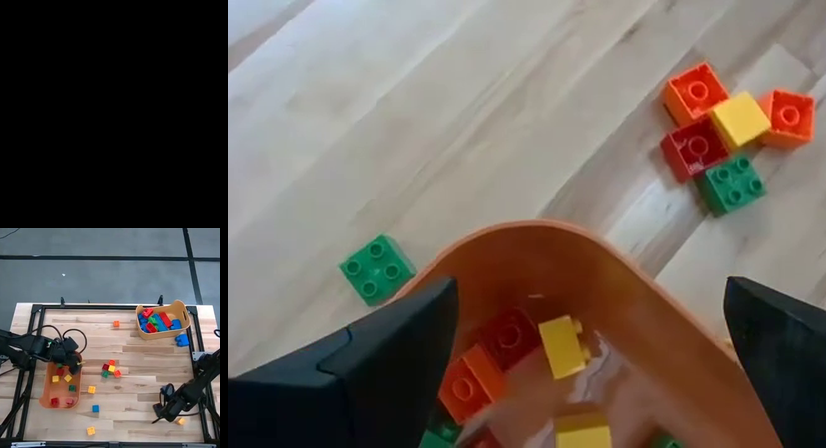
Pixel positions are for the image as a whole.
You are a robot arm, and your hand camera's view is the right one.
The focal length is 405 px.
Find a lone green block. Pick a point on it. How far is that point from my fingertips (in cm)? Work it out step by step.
Where the fingertips would meet: at (595, 297), depth ≈ 11.0 cm
Lone green block: at (377, 266), depth ≈ 24.1 cm
Ahead = object depth − fingertip depth = 24.1 − 11.0 = 13.1 cm
Right of the fingertips ≈ -11.8 cm
Down from the fingertips ≈ 0.5 cm
Total distance = √(ahead² + right² + down²) = √(13.1² + (-11.8)² + 0.5²) = 17.6 cm
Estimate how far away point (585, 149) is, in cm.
28.2
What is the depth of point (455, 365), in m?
0.226
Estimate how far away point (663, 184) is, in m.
0.282
